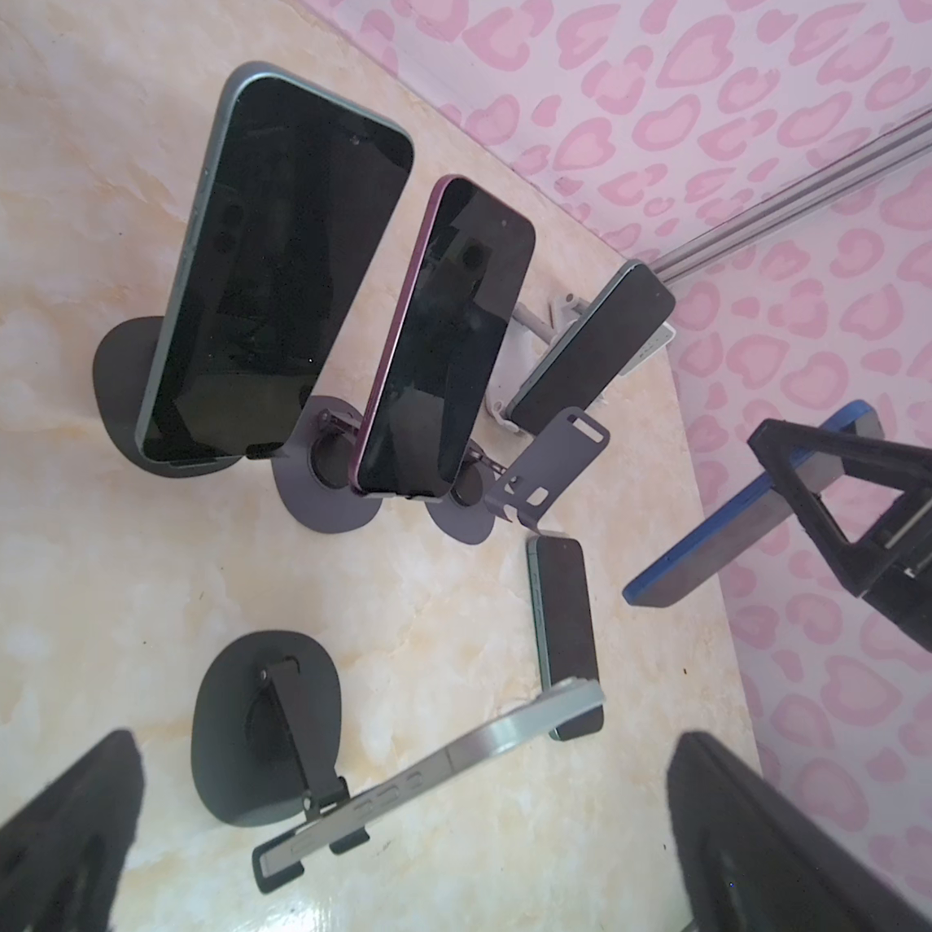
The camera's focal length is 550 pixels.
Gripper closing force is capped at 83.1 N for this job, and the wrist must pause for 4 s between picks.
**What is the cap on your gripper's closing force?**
The closing force is capped at 83.1 N.

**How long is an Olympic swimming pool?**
An Olympic swimming pool is 50 metres long.

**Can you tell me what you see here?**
Several smartphones are propped on dark stands or lying on a cream marbled surface, next to a pink heart-patterned wall, with a dark gripper holding a blue-edged phone-like object at the right.

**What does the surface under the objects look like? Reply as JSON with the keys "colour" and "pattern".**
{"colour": "cream", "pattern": "marbled"}

**Sideways move to line up with the empty dark phone stand located at 547,470, please. In centimeters, please. Digits only. Positive means right.**
+9.8

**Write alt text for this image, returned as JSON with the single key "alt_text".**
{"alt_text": "Smartphones on dark stands on a marbled surface beside a pink heart-patterned wall"}

